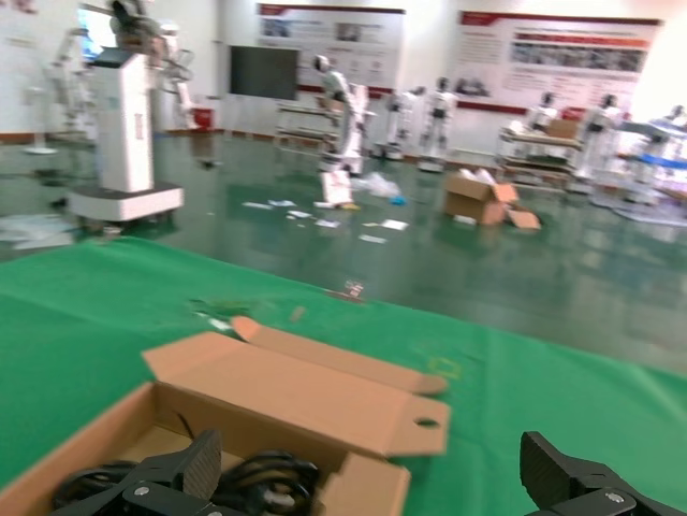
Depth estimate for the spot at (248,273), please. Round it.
Approx. 0.8 metres.
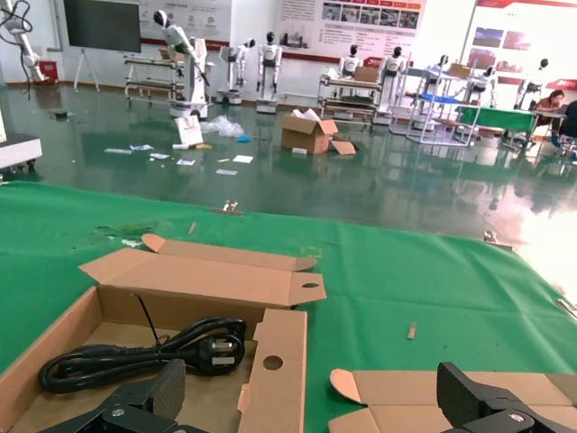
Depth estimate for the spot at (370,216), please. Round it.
Approx. 2.8 metres.
